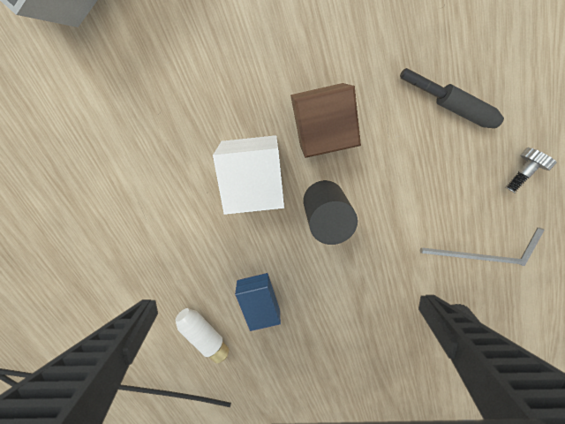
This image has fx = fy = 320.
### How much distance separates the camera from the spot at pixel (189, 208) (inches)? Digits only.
8.8

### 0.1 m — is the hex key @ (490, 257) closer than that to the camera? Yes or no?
No.

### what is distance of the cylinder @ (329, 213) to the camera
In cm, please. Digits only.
18.8

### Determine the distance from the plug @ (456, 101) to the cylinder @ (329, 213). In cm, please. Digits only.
10.0

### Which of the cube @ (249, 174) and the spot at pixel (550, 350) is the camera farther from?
spot at pixel (550, 350)

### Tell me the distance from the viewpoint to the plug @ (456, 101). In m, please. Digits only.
0.188

